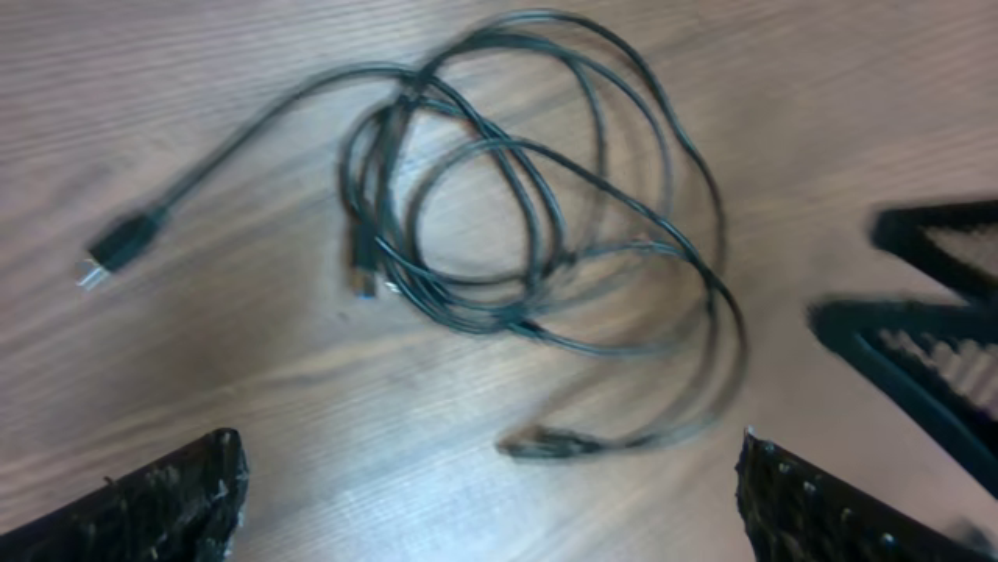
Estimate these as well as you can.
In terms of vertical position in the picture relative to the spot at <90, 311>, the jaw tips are further down.
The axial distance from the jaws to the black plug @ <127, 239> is 15.3 centimetres.
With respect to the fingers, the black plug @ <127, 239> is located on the left.
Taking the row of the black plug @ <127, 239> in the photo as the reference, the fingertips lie below it.
